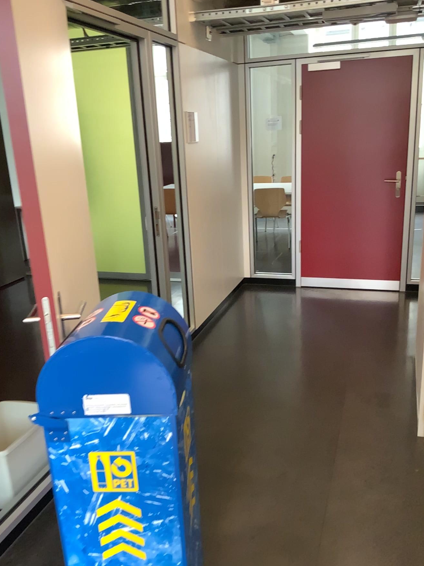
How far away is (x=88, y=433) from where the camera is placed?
4.61 feet

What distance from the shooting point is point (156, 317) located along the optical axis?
1.51 metres

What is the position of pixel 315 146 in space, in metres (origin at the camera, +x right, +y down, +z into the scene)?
(0.97, -1.28, 4.79)

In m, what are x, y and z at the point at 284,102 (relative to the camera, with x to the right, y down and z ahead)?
(0.68, -1.70, 4.83)

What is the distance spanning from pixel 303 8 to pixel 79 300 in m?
2.67

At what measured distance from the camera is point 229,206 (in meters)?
4.72

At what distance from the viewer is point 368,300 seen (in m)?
4.70

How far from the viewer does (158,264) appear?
3.37 metres

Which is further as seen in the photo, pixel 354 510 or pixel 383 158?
pixel 383 158

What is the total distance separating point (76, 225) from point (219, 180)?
2.69 metres

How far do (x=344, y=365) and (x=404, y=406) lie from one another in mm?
592

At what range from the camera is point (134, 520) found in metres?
1.48

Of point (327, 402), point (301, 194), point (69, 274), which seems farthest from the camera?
point (301, 194)

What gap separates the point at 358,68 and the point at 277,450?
3.44m

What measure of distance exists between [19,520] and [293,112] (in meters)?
3.98

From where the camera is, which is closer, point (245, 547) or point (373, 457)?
point (245, 547)

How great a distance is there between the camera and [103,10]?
239cm

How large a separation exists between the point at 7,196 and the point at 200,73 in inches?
91.3

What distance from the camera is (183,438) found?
150 cm

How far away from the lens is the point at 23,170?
4.58 ft

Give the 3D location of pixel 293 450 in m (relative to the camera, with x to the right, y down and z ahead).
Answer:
(0.41, 0.84, 2.58)

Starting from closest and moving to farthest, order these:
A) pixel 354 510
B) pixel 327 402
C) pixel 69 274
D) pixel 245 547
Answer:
pixel 69 274
pixel 245 547
pixel 354 510
pixel 327 402

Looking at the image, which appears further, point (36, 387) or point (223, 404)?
point (223, 404)
